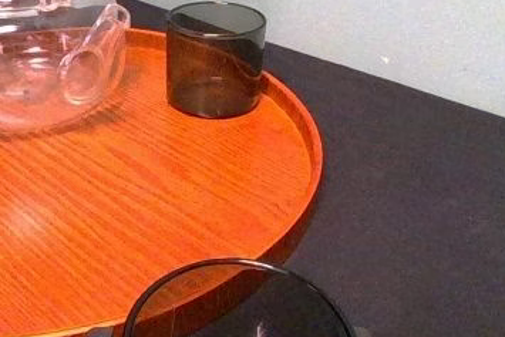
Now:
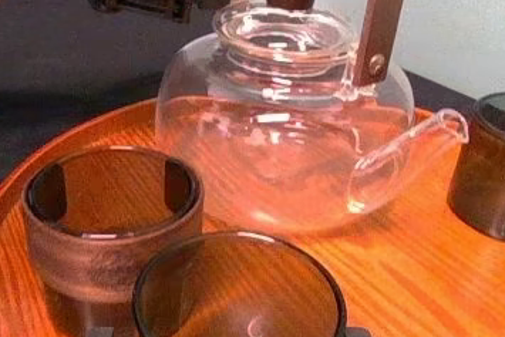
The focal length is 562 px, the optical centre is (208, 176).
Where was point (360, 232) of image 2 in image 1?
[88, 125]
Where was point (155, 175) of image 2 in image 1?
out of view
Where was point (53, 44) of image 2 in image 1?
out of view
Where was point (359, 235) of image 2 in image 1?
[87, 127]
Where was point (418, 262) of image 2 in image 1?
[135, 141]
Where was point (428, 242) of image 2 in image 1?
[147, 127]
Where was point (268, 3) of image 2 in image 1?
out of view
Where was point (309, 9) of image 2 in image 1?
out of view
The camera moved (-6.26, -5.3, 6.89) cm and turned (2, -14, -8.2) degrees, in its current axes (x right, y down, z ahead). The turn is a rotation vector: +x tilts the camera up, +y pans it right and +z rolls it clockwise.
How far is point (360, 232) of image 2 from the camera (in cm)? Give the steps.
Same point in image 1: (88, 125)
Lens distortion: small
With the camera's turn undone = (88, 125) rotated by (-2, 14, 8.2) degrees = (234, 139)
Shift in x = 234 − 360 = -126 px
Pixels from centre = 234 − 208 = 26 px
Depth = (focal length × move right − pixels from centre × move ahead) ÷ shift = (562 × (-6.26) − 26 × 6.89) ÷ (-126) = (-3518.12 − 179.14) ÷ (-126) = -3697.26 ÷ (-126) = 29.3 cm
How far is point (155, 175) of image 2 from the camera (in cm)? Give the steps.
Same point in image 1: out of view, so can't triangulate
Depth ≈ 25.4 cm
